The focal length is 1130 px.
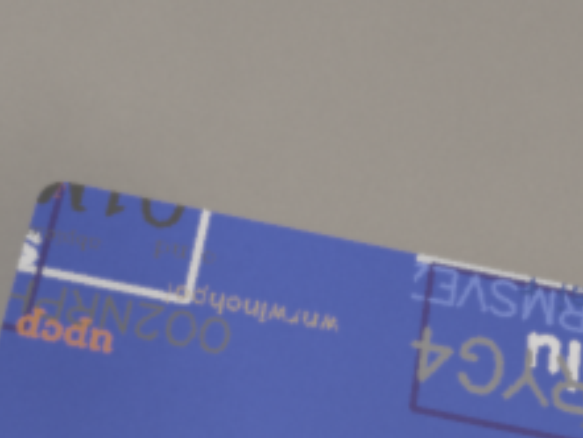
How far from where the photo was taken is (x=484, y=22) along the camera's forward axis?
16.3cm

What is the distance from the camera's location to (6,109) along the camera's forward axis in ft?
0.492

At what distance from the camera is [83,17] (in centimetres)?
15.7

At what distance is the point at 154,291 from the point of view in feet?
0.465

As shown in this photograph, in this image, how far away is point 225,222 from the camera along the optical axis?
14.6 centimetres

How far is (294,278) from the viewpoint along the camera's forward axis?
14.5 cm
